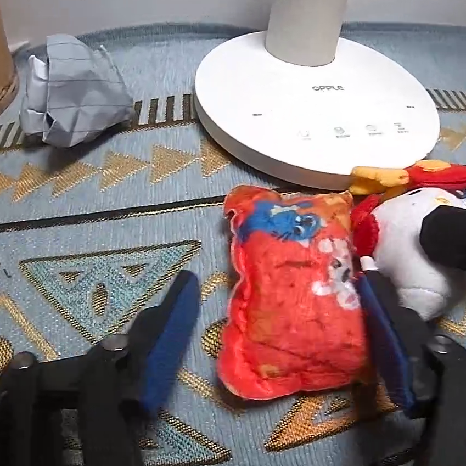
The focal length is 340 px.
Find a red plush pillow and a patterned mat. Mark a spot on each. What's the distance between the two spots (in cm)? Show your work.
Red plush pillow: at (297, 307), depth ≈ 10.2 cm
Patterned mat: at (6, 219), depth ≈ 12.8 cm
Difference in the image plane ≈ 14.3 cm
Depth difference = 12.8 − 10.2 = 2.6 cm
Straight-line distance = √(difference in the image plane² + depth difference²) = √(14.3² + 2.6²) = 14.5 cm
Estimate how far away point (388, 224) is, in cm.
12.0
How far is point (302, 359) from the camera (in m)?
0.09
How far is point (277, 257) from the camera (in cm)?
11.3
